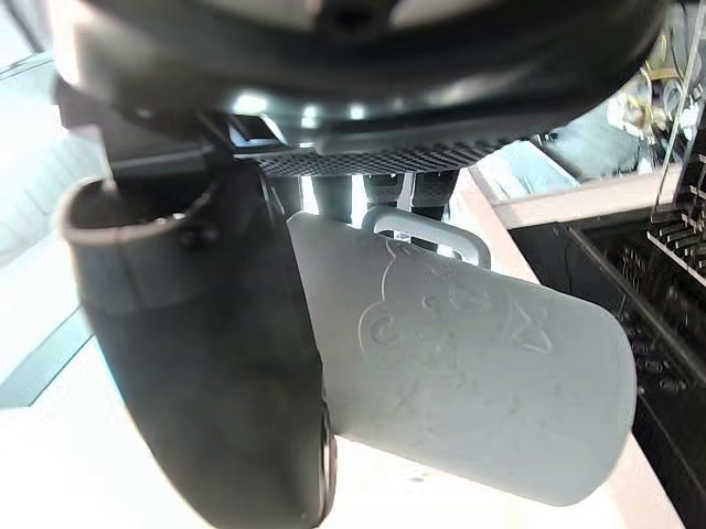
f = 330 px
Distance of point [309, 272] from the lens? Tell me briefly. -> Approximately 4 in.
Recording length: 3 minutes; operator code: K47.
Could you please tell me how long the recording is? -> The recording is 3 minutes long.
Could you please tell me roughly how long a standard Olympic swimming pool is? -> A standard Olympic swimming pool is 50 metres long.
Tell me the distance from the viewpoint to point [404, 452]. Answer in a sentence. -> I'd say 3 in.
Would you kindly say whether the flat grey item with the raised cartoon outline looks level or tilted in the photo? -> It looks tilted.
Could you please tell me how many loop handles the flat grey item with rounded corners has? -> Just one.
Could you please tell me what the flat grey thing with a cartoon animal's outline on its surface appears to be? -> It appears to be a cutting board.
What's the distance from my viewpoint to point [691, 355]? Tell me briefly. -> 14 in.
